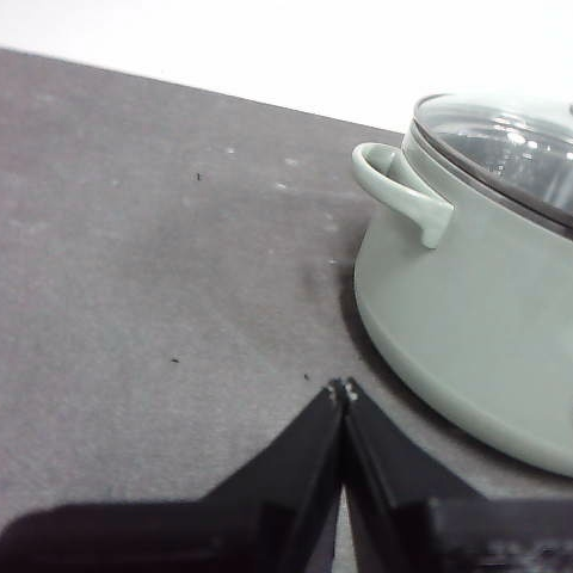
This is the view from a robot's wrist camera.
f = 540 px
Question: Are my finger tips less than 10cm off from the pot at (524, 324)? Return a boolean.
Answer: false

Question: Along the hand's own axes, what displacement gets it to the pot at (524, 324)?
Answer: 8.2cm right / 2.9cm down / 10.8cm forward

